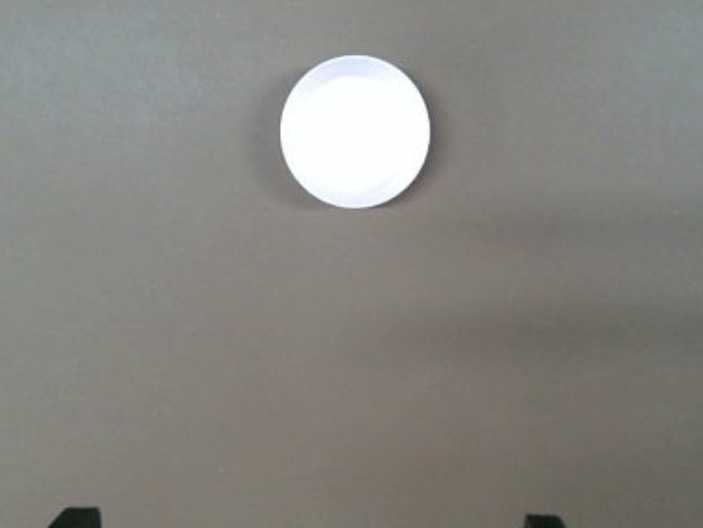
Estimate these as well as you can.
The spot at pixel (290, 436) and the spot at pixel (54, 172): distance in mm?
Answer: approx. 313 mm
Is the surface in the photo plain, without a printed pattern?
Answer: Yes, the surface is plain, with only some soft shadows and lighter areas.
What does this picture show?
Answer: A round white object that looks like a bowl or plate sits on a plain grey-brown surface, with two dark gripper tips at the bottom edge.
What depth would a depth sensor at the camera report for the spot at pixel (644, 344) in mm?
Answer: approx. 643 mm
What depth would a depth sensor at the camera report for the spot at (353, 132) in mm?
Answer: approx. 610 mm
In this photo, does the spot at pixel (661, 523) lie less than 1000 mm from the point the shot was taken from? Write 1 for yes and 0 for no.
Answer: 1
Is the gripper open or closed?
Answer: It looks open.
